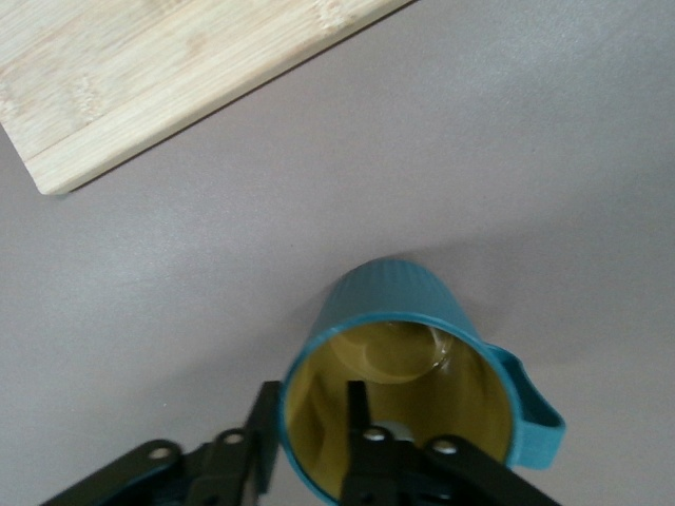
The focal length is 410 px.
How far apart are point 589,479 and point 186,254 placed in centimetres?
27.2

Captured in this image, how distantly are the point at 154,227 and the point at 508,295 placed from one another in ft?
0.674

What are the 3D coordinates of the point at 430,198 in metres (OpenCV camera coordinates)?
(0.048, -0.030, 0.217)

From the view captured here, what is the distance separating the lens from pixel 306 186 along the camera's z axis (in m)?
0.222

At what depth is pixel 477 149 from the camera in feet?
0.690

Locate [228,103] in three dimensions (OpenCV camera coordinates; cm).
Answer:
(-6.0, -8.1, 21.7)

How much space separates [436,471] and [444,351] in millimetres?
117

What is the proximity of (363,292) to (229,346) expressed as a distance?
0.391 ft

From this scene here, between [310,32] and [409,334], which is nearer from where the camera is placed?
[310,32]

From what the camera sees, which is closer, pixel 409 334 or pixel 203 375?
pixel 409 334

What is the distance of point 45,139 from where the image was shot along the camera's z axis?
22.2 cm

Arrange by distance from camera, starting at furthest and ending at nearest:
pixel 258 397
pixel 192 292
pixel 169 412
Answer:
pixel 169 412 → pixel 192 292 → pixel 258 397

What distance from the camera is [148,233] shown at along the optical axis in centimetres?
23.9

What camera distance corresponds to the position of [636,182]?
205 mm

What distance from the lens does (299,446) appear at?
146mm

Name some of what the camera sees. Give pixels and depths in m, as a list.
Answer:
- dark teal cup (392, 292): 0.159 m

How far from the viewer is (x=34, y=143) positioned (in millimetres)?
223

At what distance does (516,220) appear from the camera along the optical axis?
0.707 ft
